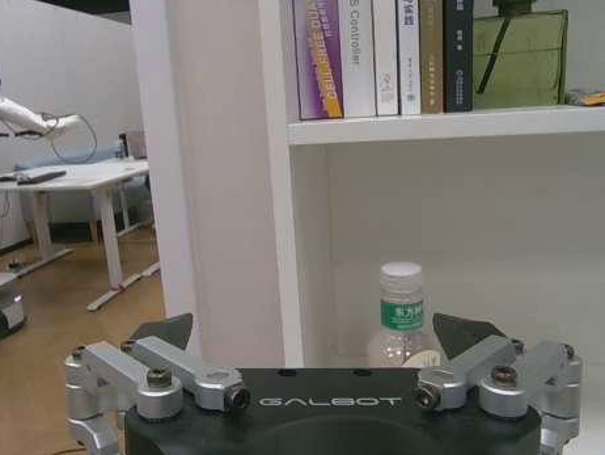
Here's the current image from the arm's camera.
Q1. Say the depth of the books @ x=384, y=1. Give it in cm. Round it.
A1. Looks like 46 centimetres.

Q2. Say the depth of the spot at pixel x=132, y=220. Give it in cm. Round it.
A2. Looks like 473 centimetres.

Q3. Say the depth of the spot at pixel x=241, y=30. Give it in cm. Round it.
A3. Looks like 67 centimetres.

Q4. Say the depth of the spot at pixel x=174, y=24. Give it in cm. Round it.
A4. Looks like 69 centimetres.

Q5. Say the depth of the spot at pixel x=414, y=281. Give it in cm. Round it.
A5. Looks like 48 centimetres.

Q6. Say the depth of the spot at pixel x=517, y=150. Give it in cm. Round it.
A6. Looks like 64 centimetres.

